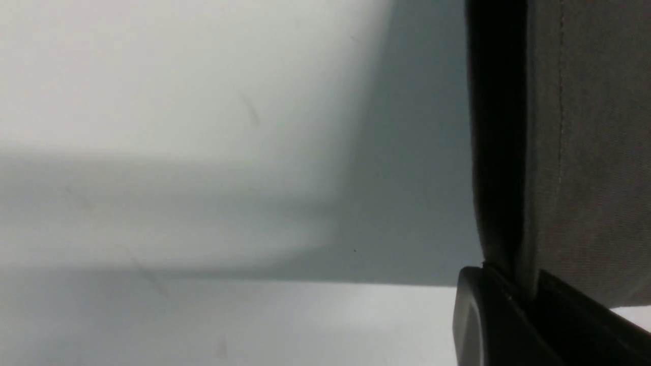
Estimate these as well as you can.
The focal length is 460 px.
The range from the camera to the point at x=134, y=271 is 16 centimetres.
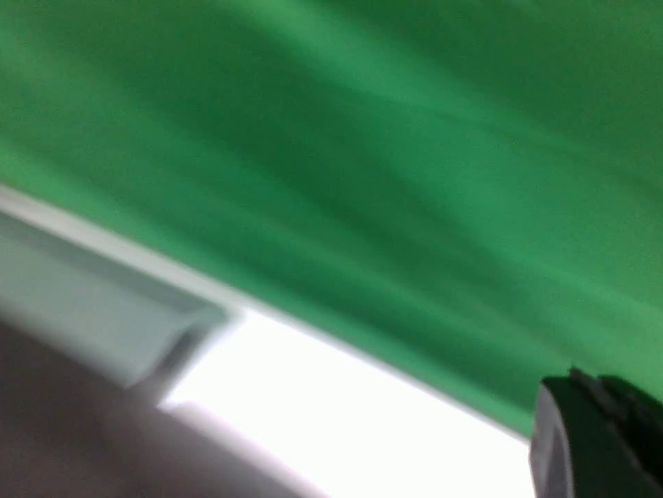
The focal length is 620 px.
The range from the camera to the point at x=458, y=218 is 23 centimetres.
